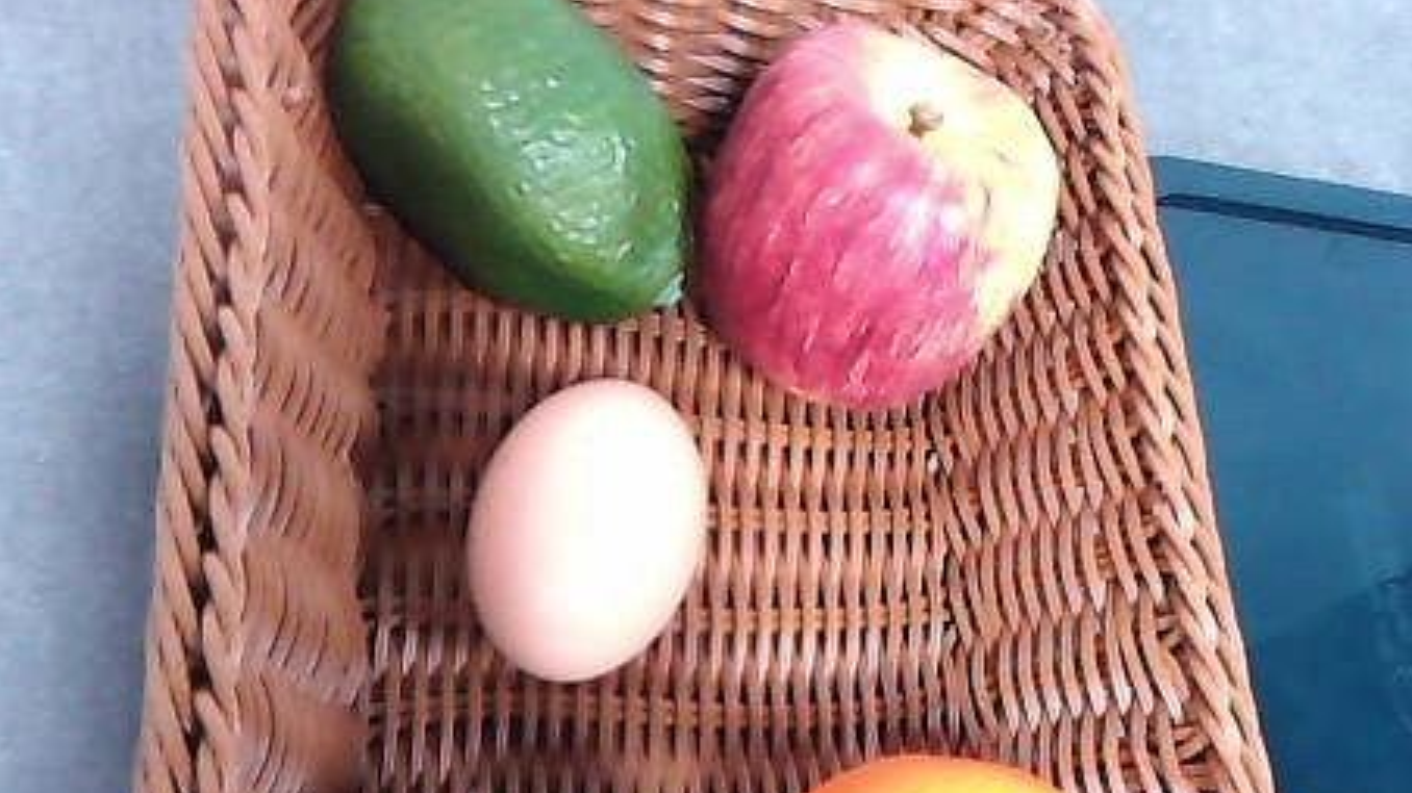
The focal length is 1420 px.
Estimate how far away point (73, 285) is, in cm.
29.2
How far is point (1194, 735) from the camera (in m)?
0.275
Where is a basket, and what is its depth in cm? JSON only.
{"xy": [254, 507], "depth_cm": 22.8}
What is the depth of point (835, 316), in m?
0.282
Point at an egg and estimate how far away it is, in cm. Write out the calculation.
Position in the image: (585, 529)
Edge pixels: (587, 382), (587, 682)
Span in the image = 682 - 382 = 300 px
Physical span ~ 5.7 cm
Distance = focal length * physical span / span in the image = 1420 * 5.7 / 300 = 27.0 cm
